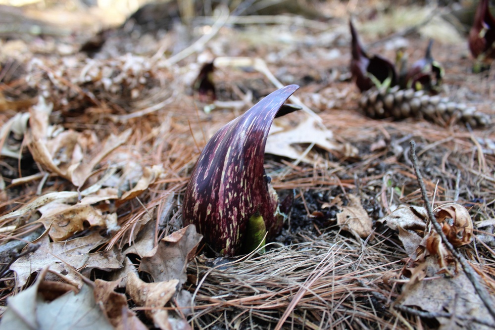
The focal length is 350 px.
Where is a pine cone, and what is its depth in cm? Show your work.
Location: (418, 107)
Edge pixels: (361, 99), (489, 117)
Apparent size = √((489 - 361)² + (117 - 99)²) = 129 px
Actual size ≈ 14.4 cm
Depth = focal length · actual size / apparent size = 350 · 14.4 / 129 = 39.1 cm
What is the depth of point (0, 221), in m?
0.25
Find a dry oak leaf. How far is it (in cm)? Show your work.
Location: (66, 258)
Edge pixels: (11, 264), (117, 252)
Apparent size = √((117 - 11)² + (264 - 252)²) = 107 px
Actual size ≈ 6.4 cm
Depth = focal length · actual size / apparent size = 350 · 6.4 / 107 = 20.9 cm
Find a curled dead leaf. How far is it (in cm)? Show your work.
Location: (455, 223)
Edge pixels: (443, 204), (468, 243)
Apparent size = √((468 - 443)² + (243 - 204)²) = 46 px
Actual size ≈ 2.6 cm
Depth = focal length · actual size / apparent size = 350 · 2.6 / 46 = 19.8 cm
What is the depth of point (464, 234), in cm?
19.6
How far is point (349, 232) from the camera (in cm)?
24.1
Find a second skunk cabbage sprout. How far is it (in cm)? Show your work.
Location: (237, 182)
Edge pixels: (219, 252), (275, 90)
Apparent size = √((275 - 219)² + (252 - 90)²) = 171 px
Actual size ≈ 10.2 cm
Depth = focal length · actual size / apparent size = 350 · 10.2 / 171 = 20.9 cm
